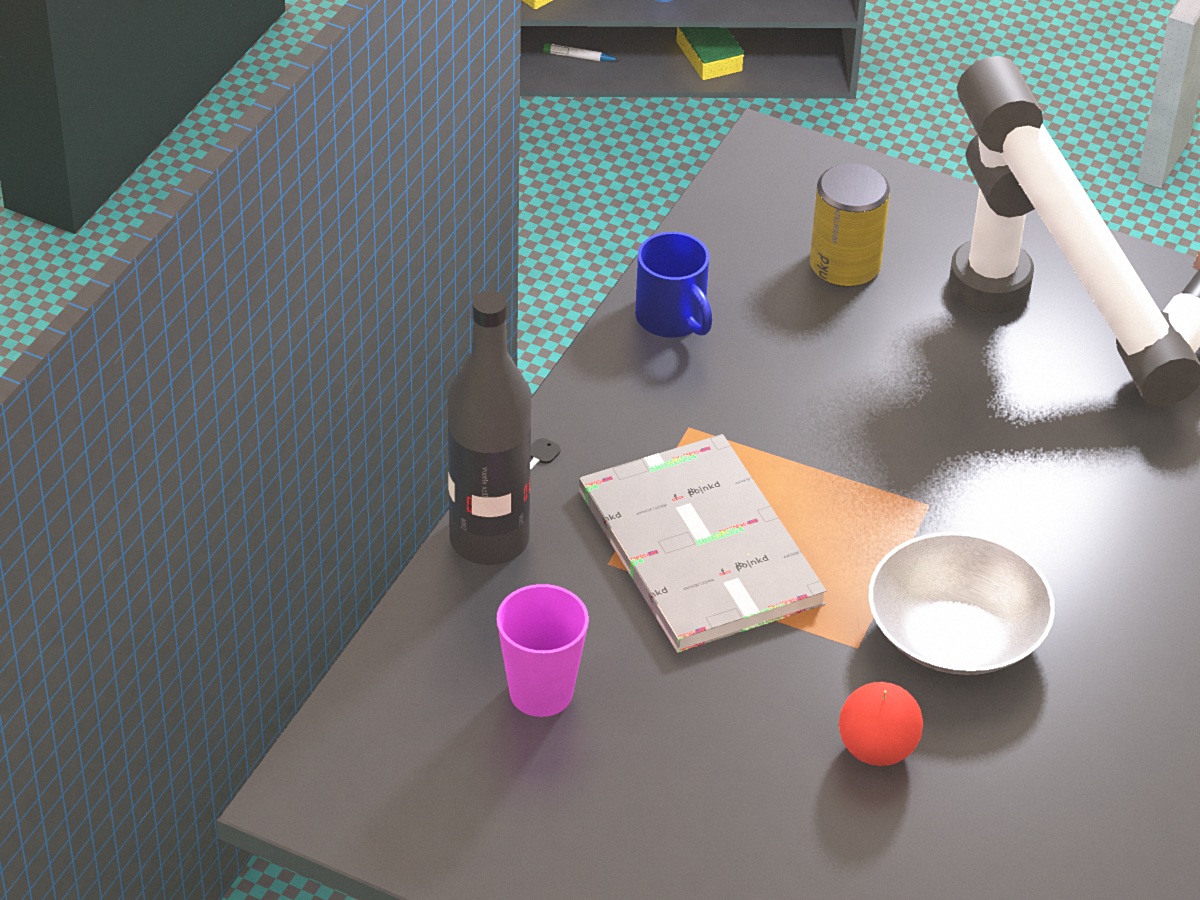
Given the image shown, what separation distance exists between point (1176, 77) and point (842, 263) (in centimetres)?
134.0

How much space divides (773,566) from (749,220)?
1.676ft

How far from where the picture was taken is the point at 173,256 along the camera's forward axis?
9.578 feet

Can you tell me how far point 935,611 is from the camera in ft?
9.539

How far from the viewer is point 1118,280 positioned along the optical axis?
305.5cm

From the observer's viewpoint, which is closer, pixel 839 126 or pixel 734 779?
pixel 734 779

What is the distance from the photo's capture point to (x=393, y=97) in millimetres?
3260

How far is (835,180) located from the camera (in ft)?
10.409

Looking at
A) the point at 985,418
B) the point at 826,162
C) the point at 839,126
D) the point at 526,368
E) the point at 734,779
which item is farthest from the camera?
the point at 839,126

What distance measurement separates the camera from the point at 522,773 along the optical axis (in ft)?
9.074

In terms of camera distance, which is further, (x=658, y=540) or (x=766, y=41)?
(x=766, y=41)

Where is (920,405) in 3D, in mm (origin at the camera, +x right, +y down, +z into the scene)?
(318, -44, 3105)

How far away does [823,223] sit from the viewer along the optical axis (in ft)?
10.421

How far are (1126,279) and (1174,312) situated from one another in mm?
73

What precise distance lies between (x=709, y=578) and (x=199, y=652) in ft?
2.149

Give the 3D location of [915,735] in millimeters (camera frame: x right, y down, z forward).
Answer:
(277, 251, 2750)

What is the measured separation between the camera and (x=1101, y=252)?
3051 mm

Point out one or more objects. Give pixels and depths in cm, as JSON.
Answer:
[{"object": "book", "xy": [701, 542], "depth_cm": 294.0}, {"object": "bowl", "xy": [961, 602], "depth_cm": 291.6}]
